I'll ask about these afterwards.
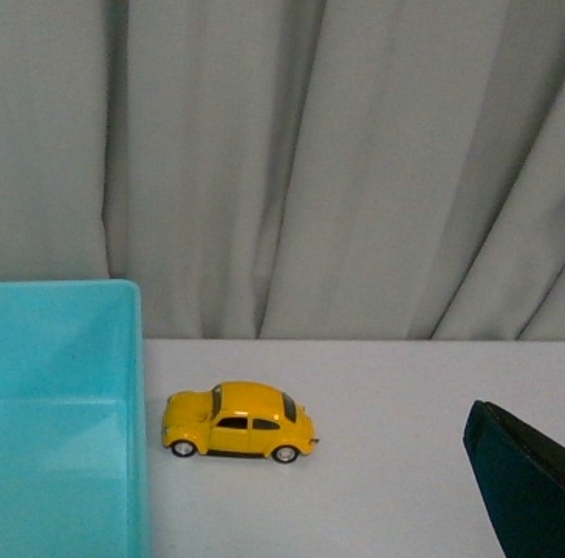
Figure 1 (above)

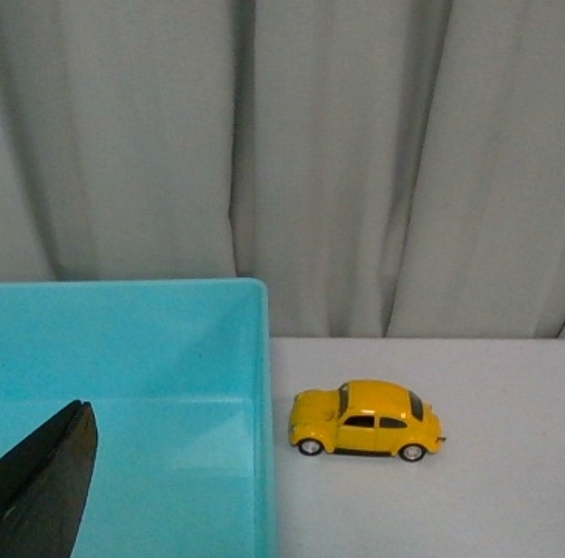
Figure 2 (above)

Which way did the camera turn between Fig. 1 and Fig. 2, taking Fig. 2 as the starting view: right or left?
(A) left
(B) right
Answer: B
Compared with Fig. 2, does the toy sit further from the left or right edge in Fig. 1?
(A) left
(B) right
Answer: B
